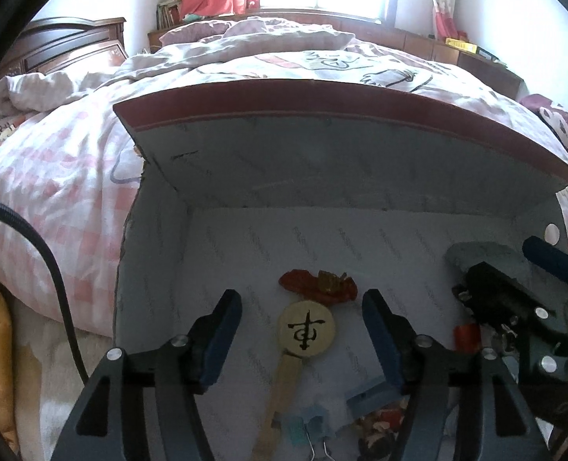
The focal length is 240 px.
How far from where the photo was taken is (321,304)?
0.122 m

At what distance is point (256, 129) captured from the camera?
8.5cm

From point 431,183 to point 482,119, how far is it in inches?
2.12

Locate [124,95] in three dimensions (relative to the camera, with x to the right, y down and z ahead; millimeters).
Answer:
(-221, -182, 234)

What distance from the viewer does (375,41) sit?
153.5cm

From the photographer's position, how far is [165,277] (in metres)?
0.118

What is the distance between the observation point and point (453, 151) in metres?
0.086

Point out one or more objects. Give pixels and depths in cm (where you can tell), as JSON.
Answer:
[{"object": "binder clip", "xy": [319, 438]}, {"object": "wooden paddle", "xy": [306, 330], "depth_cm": 11.2}, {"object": "open cardboard box", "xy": [159, 250], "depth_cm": 11.3}, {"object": "blue-grey card", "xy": [370, 393], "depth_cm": 9.5}]

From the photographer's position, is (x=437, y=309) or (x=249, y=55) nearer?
(x=437, y=309)

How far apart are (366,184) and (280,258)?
0.063m

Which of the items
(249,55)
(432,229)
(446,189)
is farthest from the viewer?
(249,55)

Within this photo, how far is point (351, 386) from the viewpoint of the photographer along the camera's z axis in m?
0.110

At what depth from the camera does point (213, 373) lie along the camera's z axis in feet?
0.233

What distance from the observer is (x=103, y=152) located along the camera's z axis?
0.535ft

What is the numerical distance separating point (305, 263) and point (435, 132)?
0.096 m

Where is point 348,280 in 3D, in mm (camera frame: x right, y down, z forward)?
(35, 28, 126)

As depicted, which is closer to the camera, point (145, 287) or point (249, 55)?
point (145, 287)

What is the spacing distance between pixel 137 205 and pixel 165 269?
0.041 metres
